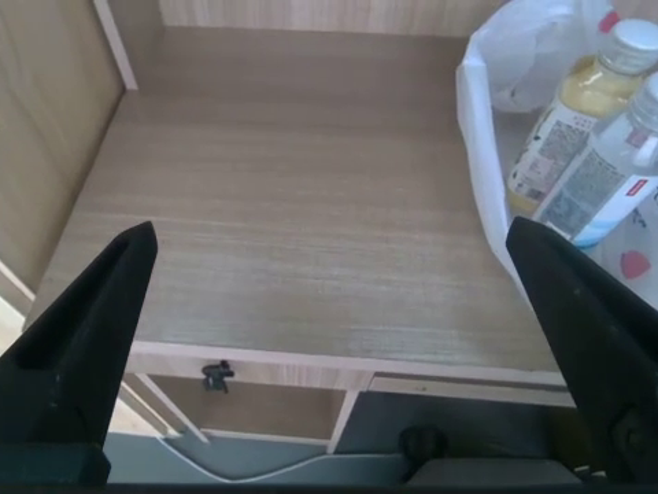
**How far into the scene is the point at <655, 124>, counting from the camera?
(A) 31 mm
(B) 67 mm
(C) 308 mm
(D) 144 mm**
(C) 308 mm

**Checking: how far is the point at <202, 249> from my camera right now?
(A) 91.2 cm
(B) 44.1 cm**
(B) 44.1 cm

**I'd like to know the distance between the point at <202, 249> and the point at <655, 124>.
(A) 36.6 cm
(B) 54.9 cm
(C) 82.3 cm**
(A) 36.6 cm

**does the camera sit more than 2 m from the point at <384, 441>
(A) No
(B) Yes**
(A) No

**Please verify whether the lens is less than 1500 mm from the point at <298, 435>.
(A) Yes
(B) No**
(A) Yes

